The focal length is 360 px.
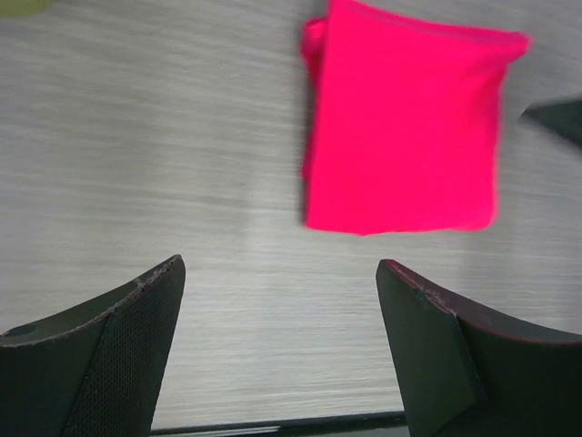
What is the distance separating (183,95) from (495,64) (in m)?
0.33

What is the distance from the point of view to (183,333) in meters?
0.35

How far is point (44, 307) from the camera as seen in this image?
31.0 centimetres

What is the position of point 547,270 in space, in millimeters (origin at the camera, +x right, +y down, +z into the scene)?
(351, 69, 484)

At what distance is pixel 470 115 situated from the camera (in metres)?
0.40

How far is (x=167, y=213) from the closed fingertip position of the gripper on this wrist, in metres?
0.22

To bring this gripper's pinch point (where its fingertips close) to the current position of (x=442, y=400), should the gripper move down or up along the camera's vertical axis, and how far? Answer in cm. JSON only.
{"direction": "down", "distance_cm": 2.7}

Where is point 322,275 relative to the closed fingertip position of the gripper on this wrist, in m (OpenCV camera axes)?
(0.036, 0.041, 0.236)

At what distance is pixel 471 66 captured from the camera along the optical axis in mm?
383

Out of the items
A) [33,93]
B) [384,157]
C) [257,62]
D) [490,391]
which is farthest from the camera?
[384,157]

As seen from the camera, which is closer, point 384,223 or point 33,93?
point 33,93

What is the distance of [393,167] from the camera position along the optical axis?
39.1 cm

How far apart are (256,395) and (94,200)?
9.94 inches

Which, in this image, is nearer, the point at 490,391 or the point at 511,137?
the point at 490,391

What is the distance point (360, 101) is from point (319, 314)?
231mm

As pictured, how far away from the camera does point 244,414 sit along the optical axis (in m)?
0.37

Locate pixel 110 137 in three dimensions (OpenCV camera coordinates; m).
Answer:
(-0.161, -0.073, 0.315)

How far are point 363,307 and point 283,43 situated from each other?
292mm

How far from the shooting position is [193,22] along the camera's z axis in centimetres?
32.7

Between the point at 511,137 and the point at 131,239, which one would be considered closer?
the point at 131,239

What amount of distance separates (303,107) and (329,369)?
284 millimetres

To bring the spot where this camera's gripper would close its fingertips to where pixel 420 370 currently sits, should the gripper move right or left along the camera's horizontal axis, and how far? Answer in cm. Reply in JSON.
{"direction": "right", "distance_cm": 4.1}

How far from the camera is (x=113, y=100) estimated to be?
313mm

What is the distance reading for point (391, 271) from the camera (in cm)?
13.2

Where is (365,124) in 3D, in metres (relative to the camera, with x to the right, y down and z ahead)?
(0.078, -0.102, 0.379)

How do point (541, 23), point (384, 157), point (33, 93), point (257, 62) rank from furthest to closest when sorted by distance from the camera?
point (541, 23) → point (384, 157) → point (257, 62) → point (33, 93)

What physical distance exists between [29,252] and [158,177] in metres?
0.12
